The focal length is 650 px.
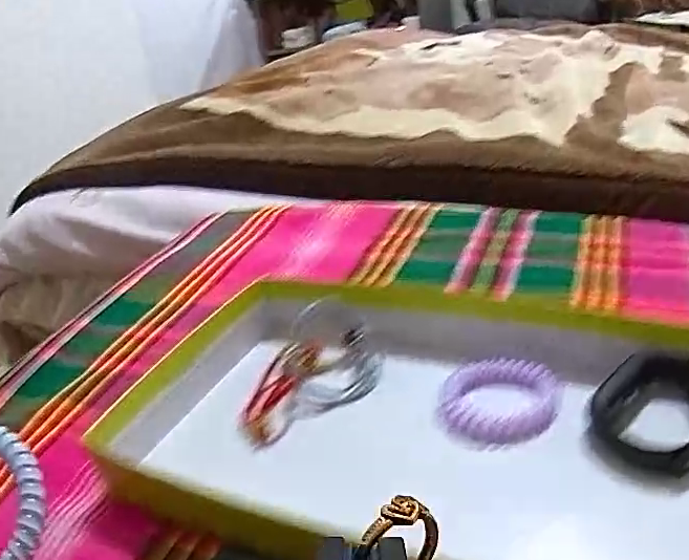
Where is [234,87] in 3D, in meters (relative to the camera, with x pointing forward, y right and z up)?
(1.133, -0.198, 0.355)

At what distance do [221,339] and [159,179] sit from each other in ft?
1.611

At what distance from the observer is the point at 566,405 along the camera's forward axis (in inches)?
10.88

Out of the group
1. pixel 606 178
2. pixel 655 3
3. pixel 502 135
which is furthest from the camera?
pixel 655 3

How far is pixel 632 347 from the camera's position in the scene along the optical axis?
0.914ft

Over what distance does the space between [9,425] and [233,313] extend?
0.150 meters

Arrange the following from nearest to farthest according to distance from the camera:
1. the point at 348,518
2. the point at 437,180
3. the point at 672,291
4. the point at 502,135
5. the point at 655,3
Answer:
the point at 348,518, the point at 672,291, the point at 437,180, the point at 502,135, the point at 655,3

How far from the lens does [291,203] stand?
27.26 inches

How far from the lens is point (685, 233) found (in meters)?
0.408

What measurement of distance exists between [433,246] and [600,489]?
0.241 metres

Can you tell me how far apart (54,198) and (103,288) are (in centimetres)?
16.5

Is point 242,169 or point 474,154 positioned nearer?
point 474,154

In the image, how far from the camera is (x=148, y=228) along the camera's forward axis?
2.358ft

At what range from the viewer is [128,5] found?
1896mm

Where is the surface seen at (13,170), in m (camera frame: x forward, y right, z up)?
(1.552, -0.874, 0.323)

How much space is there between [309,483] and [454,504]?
62 millimetres

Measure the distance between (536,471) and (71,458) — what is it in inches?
8.91

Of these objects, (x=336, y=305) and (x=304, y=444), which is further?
(x=336, y=305)

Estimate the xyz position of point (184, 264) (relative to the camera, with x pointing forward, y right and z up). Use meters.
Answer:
(0.487, -0.123, 0.014)

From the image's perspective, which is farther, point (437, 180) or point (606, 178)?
point (437, 180)

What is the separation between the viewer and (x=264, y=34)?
2606 millimetres

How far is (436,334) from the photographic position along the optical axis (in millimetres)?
327

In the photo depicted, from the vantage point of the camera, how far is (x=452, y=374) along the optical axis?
11.77 inches
